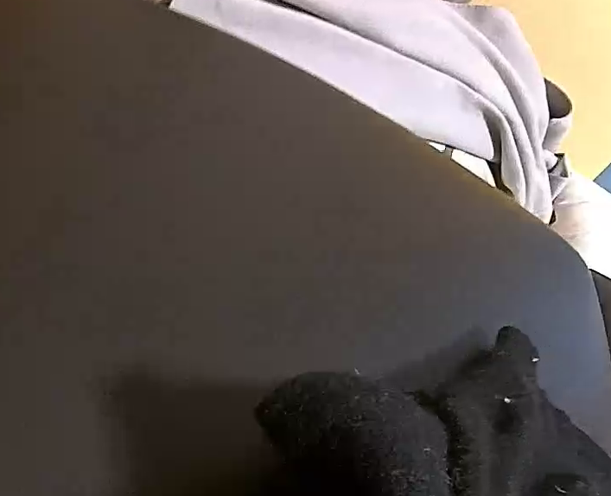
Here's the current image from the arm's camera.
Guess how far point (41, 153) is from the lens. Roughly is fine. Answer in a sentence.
In camera coordinates, point (41, 153) has a depth of 23 cm.
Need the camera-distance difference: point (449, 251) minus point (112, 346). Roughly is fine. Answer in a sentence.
The range offset of point (449, 251) beyond point (112, 346) is 13 cm.
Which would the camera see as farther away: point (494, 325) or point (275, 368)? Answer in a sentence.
Of the pair point (494, 325) and point (275, 368), the one farther out is point (494, 325).
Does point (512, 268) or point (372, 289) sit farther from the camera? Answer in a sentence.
Between point (512, 268) and point (372, 289), the more distant from the lens is point (512, 268).
